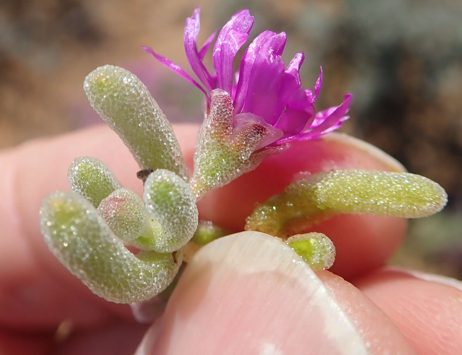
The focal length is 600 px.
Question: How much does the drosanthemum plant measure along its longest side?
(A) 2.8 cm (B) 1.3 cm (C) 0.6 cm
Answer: A

